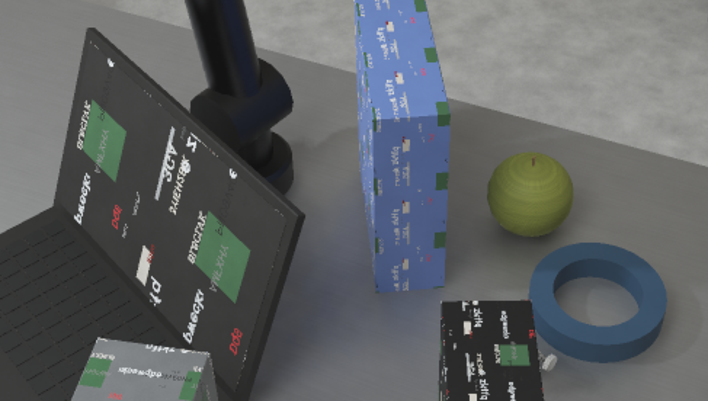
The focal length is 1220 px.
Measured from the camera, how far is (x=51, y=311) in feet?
3.47

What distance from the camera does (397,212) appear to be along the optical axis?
3.317 ft

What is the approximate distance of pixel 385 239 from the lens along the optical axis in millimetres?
1032

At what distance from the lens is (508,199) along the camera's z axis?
108.2 centimetres

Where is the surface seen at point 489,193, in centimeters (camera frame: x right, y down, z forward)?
(12.2, -0.6, 110.5)

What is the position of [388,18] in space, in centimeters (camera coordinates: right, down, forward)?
(2.9, -15.4, 102.9)

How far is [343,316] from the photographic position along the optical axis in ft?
3.49

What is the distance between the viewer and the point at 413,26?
3.345ft

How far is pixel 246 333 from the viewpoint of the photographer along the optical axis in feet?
3.15

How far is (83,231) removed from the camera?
112.0 cm

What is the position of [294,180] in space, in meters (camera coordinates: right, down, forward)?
(-0.058, -0.019, 1.185)

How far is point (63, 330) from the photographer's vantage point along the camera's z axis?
1.04 m
